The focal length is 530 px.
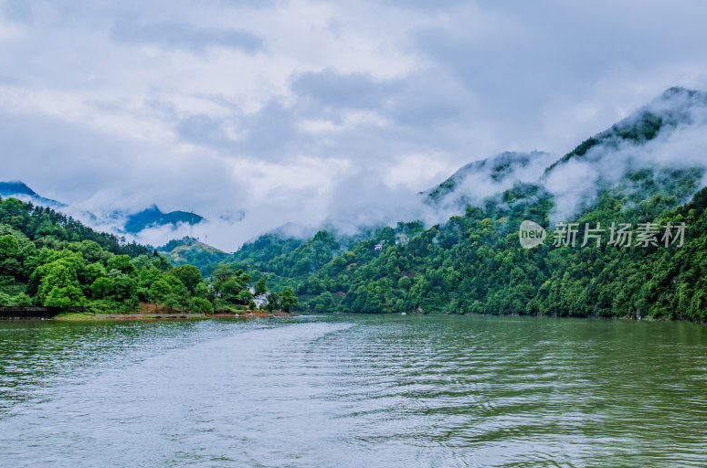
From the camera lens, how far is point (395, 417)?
21.0m

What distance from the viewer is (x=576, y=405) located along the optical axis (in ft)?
73.6

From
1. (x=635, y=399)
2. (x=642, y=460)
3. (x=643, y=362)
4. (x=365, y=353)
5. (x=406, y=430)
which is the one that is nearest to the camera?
(x=642, y=460)

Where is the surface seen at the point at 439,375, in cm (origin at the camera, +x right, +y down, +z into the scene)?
(523, 856, 3215)

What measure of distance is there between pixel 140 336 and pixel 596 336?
5533 centimetres

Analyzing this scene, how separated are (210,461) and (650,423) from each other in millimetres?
15344

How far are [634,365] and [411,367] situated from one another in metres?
14.7

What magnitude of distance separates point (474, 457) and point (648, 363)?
26.1 metres

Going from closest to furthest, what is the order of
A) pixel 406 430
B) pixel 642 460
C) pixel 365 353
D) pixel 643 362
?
1. pixel 642 460
2. pixel 406 430
3. pixel 643 362
4. pixel 365 353

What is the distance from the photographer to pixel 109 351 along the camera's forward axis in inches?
1857

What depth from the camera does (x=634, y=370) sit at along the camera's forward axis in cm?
3243

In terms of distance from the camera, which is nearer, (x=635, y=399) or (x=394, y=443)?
(x=394, y=443)

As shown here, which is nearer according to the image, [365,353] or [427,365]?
[427,365]

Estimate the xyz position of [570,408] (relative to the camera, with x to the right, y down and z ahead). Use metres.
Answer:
(8.96, 7.20, 21.90)

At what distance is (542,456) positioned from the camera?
51.0 ft

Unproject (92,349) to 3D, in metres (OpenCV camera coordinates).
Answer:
(-23.64, 10.51, 48.33)

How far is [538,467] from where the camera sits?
14.6 m

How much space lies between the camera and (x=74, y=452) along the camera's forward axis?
54.7 feet

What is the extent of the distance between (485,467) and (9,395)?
2297cm

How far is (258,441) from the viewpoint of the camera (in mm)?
17694

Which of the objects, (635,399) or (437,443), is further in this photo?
(635,399)

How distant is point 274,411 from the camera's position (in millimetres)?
22303

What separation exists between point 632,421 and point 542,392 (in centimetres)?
619
